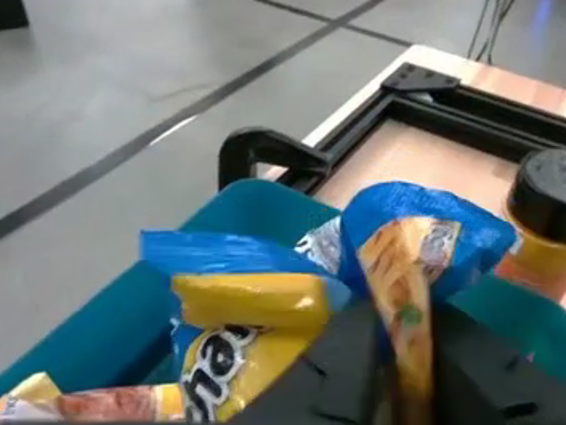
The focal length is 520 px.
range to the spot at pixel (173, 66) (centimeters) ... 238
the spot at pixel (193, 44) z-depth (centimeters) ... 257
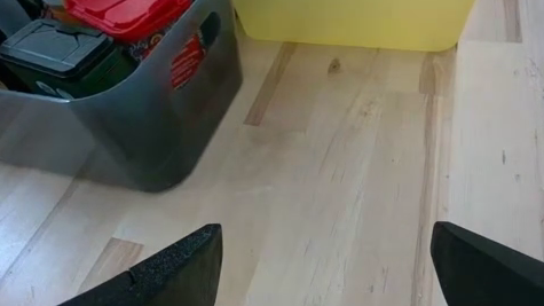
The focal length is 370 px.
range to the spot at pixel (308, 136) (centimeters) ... 23
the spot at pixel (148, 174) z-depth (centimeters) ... 21
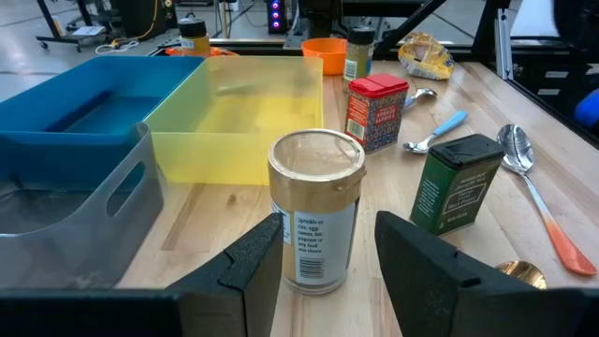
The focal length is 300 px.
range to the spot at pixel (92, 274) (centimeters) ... 21
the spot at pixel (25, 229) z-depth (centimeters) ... 28
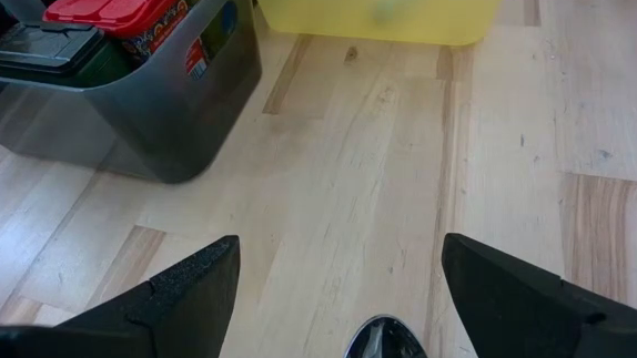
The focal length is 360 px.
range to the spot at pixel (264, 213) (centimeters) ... 20
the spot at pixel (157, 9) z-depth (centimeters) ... 18
